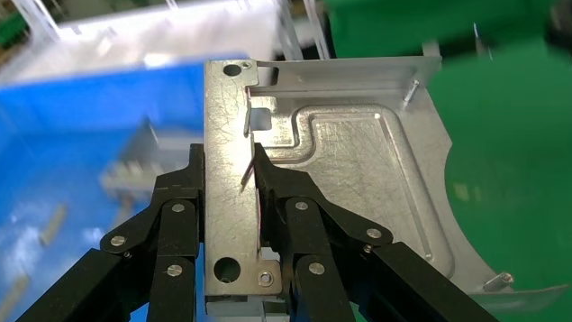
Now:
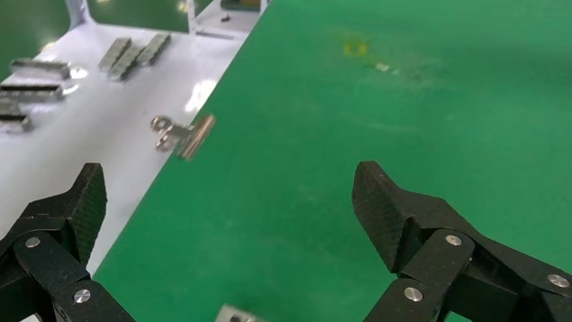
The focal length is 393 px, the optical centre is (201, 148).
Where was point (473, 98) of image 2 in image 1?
out of view
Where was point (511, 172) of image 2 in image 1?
out of view
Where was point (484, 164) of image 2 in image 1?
out of view
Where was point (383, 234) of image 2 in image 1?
on the gripper
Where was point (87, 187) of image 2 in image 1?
on the gripper
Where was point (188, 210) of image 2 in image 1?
out of view
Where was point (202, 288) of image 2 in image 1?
out of view
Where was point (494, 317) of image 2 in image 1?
on the gripper
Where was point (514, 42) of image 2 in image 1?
out of view
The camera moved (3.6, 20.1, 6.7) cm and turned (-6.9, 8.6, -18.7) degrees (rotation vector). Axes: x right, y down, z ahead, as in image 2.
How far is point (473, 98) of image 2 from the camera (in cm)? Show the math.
Same point in image 1: out of view, so can't triangulate
Depth ≈ 45.3 cm
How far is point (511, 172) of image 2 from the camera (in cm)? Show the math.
Same point in image 1: out of view, so can't triangulate
Depth ≈ 37.0 cm
